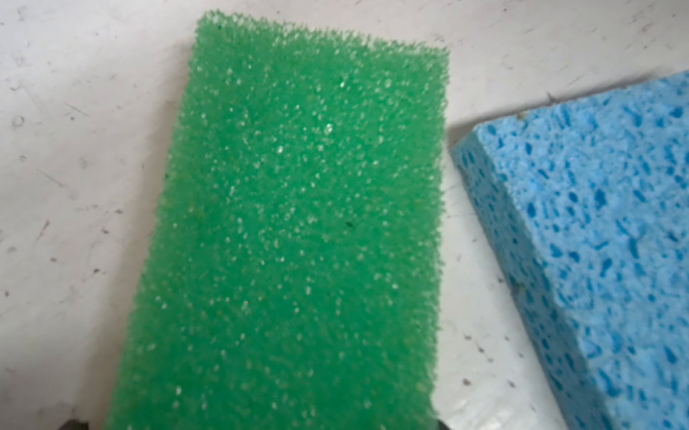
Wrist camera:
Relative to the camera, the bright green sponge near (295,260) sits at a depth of 0.093m.
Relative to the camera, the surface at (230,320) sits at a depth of 0.087m.
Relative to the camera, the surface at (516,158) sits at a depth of 0.119m.
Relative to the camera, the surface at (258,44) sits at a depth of 0.106m.
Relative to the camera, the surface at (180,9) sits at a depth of 0.125m.
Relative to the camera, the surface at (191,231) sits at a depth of 0.090m.
